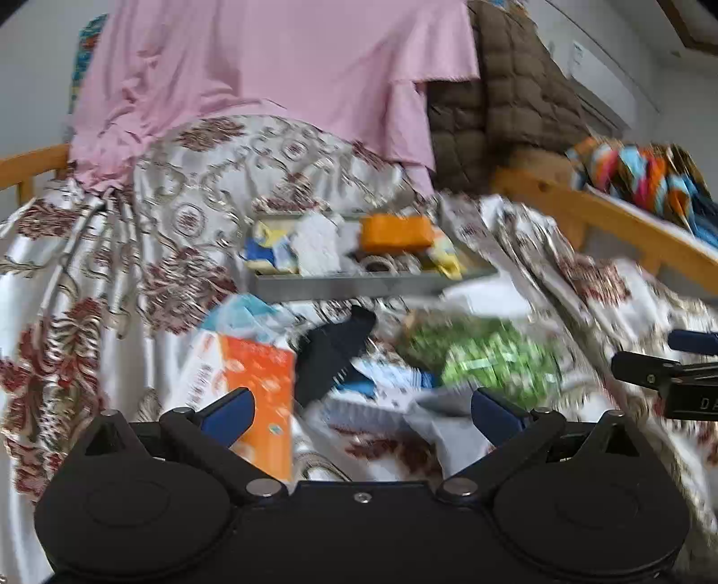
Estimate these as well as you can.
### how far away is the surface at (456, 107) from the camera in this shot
About 0.77 m.

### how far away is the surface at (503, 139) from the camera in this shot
About 0.67 m.

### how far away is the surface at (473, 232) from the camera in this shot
About 0.59 m.

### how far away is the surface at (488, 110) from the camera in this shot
About 0.71 m.

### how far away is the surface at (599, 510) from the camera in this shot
About 0.04 m.

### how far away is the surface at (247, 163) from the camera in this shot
About 0.56 m.

